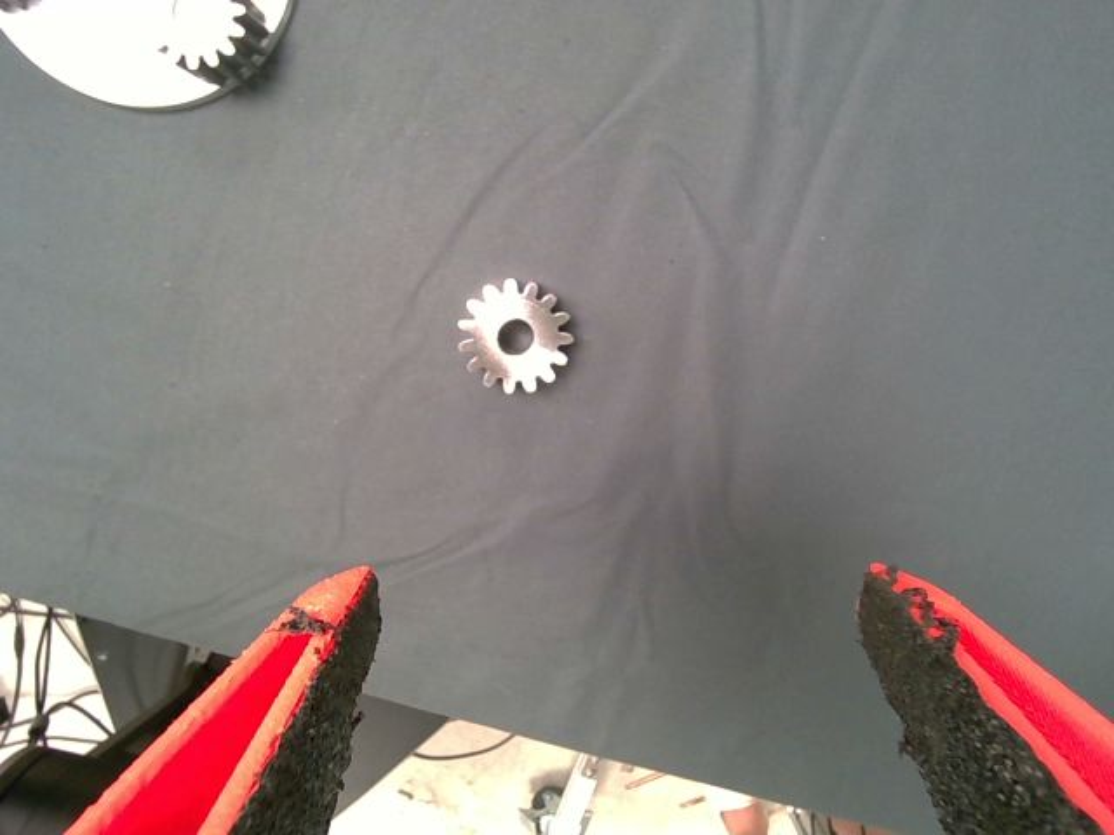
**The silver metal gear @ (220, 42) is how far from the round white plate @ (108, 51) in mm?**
62 mm

